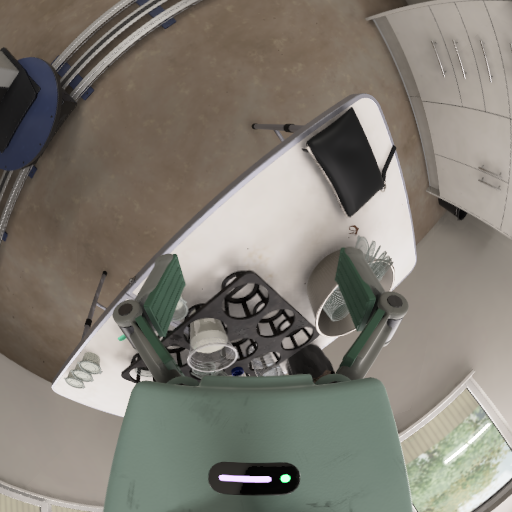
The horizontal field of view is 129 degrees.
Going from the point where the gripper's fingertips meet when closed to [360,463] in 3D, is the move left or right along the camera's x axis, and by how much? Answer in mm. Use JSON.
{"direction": "right", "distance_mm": 21}

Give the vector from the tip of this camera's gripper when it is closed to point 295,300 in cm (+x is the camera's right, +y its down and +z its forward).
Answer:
(9.0, 9.8, 38.3)

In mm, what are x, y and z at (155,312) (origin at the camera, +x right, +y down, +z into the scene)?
(-48, 27, 100)

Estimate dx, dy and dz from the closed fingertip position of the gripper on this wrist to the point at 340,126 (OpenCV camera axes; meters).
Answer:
(0.133, -0.213, 0.170)

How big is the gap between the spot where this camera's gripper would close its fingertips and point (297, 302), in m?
0.414

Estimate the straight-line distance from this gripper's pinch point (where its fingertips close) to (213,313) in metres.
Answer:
0.288

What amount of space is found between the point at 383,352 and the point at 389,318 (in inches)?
72.05

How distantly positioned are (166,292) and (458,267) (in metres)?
2.198

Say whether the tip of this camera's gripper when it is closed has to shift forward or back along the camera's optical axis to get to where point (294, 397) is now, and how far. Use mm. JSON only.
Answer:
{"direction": "back", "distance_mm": 89}

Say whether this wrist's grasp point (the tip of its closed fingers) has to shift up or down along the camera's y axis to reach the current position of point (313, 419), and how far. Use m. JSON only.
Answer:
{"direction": "down", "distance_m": 0.032}

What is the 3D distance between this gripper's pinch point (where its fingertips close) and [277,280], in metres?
0.337

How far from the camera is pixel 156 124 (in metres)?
0.781

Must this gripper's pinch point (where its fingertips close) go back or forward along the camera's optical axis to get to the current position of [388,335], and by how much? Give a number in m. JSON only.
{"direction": "back", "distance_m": 0.054}

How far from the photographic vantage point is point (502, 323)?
911mm

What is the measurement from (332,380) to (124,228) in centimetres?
113.1

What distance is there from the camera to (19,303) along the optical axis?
0.899 m

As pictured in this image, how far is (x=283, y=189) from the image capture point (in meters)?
0.365

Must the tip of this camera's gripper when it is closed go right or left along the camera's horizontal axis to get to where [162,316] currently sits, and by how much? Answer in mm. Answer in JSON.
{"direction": "left", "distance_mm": 49}

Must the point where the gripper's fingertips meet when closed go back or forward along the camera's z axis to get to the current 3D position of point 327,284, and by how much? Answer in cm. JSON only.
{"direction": "forward", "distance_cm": 27.2}

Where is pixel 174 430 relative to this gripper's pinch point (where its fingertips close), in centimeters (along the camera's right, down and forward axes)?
(-2.1, 3.5, -9.6)
